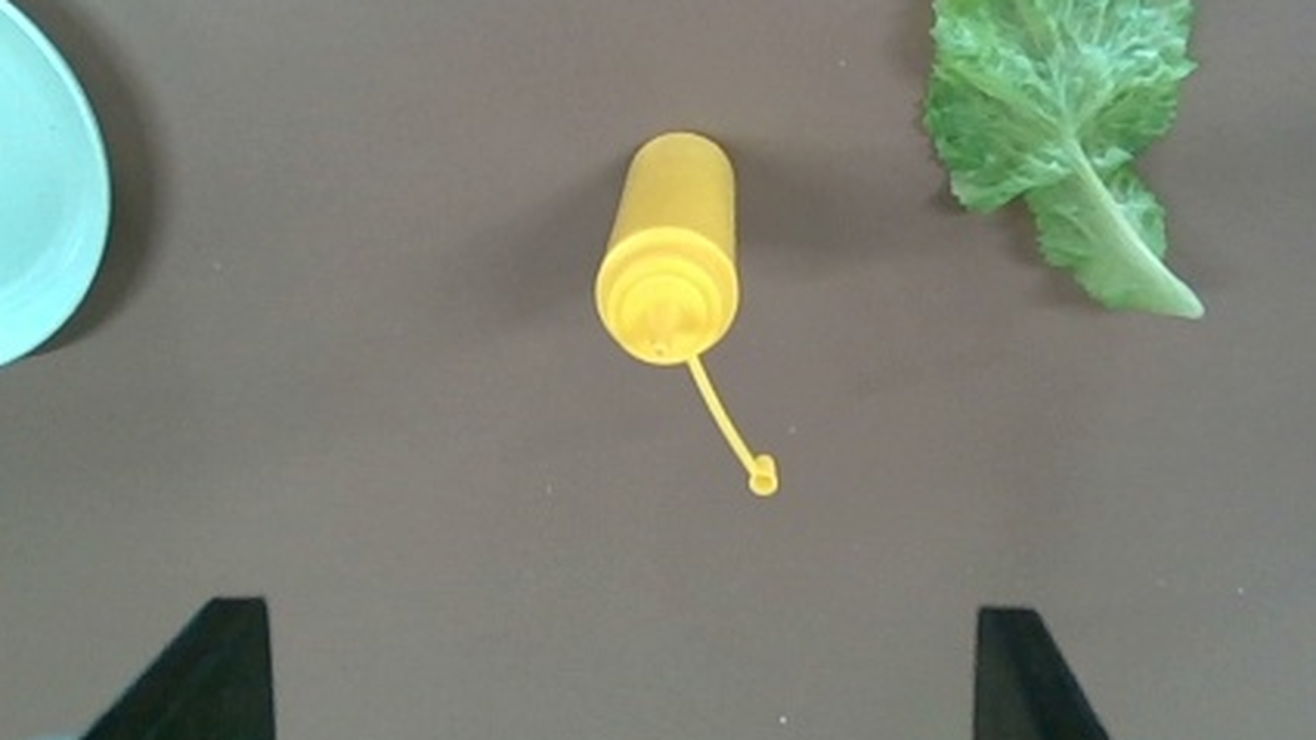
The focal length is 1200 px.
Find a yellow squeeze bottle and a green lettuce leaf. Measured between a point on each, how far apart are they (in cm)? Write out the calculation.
Yellow squeeze bottle: at (667, 283), depth: about 38.5 cm
Green lettuce leaf: at (1060, 44), depth: about 49.3 cm
Difference across the image: about 18.2 cm
Depth difference = 49.3 - 38.5 = 10.8 cm
Straight-line distance = sqrt(difference across the image^2 + depth difference^2) = sqrt(18.2^2 + 10.8^2) = 21.2 cm
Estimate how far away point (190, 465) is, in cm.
57.9
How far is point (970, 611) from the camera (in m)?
0.601
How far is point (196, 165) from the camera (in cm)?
53.0
